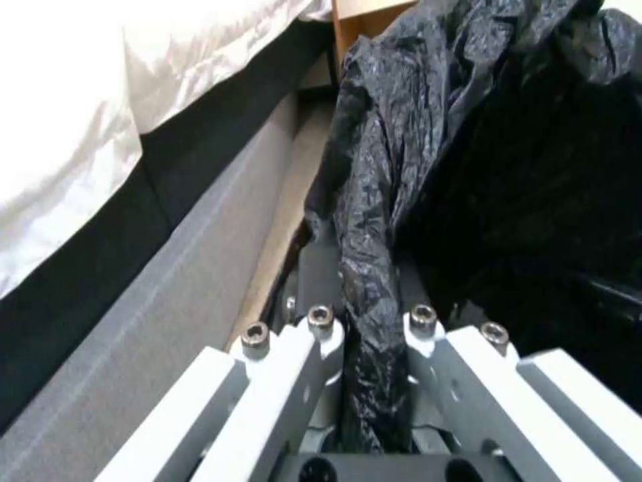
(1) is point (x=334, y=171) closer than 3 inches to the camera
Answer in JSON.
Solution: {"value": false}
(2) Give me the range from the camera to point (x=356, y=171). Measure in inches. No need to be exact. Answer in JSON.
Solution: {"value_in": 4}
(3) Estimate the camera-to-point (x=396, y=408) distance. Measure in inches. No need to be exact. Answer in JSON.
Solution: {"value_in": 4}
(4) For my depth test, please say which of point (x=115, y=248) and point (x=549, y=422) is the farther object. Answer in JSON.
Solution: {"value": "point (x=115, y=248)"}
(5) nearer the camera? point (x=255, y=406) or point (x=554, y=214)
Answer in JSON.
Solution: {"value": "point (x=255, y=406)"}
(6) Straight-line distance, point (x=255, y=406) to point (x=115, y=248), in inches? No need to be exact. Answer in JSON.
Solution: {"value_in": 17}
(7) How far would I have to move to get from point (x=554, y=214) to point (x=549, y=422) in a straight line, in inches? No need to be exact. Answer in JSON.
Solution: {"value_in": 5}
